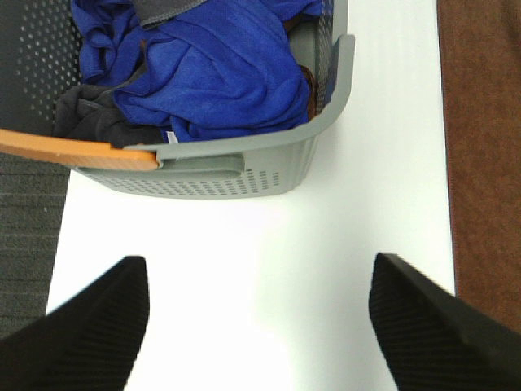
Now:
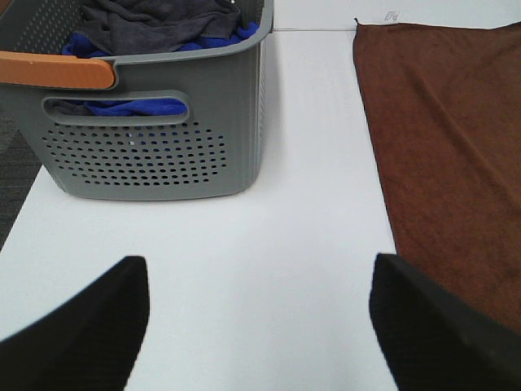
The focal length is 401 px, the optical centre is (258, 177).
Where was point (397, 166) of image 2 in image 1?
[470, 159]
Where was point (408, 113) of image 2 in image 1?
[494, 77]
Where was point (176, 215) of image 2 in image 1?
[224, 217]
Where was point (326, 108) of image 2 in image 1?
[392, 67]
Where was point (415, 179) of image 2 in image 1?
[488, 178]
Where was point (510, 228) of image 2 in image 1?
out of view
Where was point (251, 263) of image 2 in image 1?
[303, 277]
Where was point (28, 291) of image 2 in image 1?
hidden
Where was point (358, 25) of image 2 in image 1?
out of view
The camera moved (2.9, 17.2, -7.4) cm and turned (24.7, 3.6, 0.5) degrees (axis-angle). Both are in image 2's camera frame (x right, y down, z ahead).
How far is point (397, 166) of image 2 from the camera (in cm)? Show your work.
Same point in image 1: (470, 159)
Lens distortion: small
Corrected for the turn = (470, 159) rotated by (-24.7, -3.6, -0.5) degrees = (454, 336)
Shift in y = 336 − 166 = 170 px
Pixels from centre = 336 − 177 = 159 px
Depth = (focal length × move down − pixels from centre × move ahead) / shift = (401 × 17.2 − 159 × (-7.4)) / 170 = (6897.2 − (-1176.6)) / 170 = 8073.8 / 170 = 47.5 cm
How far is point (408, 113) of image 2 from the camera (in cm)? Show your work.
Same point in image 1: (494, 77)
Lens distortion: small
Corrected for the turn = (494, 77) rotated by (-24.7, -3.6, -0.5) degrees = (458, 251)
Shift in y = 251 − 113 = 138 px
Pixels from centre = 251 − 177 = 74 px
Depth = (focal length × move down − pixels from centre × move ahead) / shift = (401 × 17.2 − 74 × (-7.4)) / 138 = (6897.2 − (-547.6)) / 138 = 7444.8 / 138 = 53.9 cm
